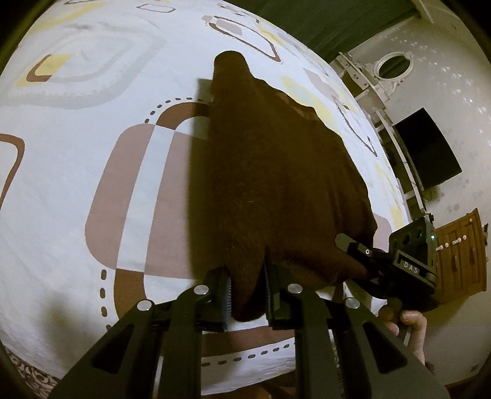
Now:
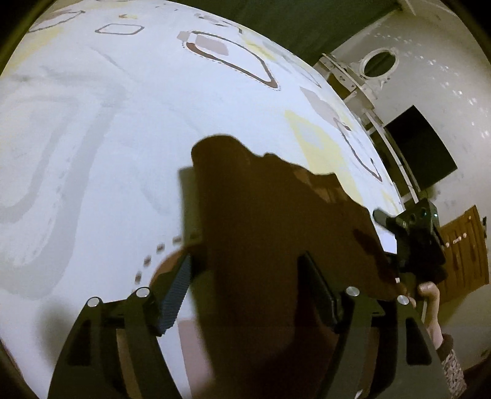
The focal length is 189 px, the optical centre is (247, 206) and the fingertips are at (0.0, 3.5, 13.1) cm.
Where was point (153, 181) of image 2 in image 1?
[180, 76]
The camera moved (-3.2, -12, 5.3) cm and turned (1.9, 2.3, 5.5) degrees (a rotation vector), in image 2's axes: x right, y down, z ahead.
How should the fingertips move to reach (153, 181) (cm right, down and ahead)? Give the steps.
Same point in image 1: (180, 76)
Lens distortion: too large to triangulate
Estimated depth: about 12.3 cm
Right of the camera: about -6.7 cm
Down from the camera: about -1.8 cm
From the fingertips = (right, down, depth) - fingertips = (-6.7, -1.8, 12.3) - (0.0, 3.5, 13.1) = (-6.7, -5.3, -0.8) cm
Would the fingertips close on that exact spot? no
